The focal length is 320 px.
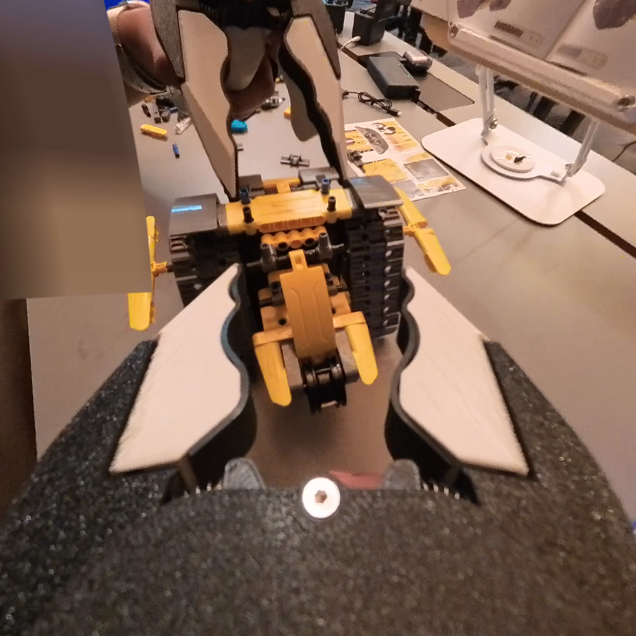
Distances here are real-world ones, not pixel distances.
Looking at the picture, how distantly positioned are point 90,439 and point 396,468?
0.062 meters

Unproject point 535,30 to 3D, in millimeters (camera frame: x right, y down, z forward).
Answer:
(209, -276, 274)

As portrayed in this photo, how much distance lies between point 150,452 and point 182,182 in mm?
386

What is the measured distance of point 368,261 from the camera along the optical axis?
20.0cm

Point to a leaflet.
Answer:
[399, 161]

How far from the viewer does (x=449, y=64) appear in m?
2.558

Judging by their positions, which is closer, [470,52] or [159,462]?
[159,462]

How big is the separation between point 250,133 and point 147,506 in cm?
49.0

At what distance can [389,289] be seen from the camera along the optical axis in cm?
21.6

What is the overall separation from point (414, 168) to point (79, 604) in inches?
18.75

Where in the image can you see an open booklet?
[562, 2]

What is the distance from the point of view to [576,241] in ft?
1.173

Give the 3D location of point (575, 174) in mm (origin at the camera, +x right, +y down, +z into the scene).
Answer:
(368, -206, 422)

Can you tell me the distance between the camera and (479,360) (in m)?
0.083

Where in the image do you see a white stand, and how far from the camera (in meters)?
[521,173], 0.412 meters

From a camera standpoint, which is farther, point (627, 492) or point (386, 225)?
point (627, 492)

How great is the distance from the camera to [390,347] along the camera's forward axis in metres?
0.274

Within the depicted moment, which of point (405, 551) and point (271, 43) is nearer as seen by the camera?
point (405, 551)

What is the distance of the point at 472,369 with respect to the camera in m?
0.081

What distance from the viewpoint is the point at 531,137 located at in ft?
1.571
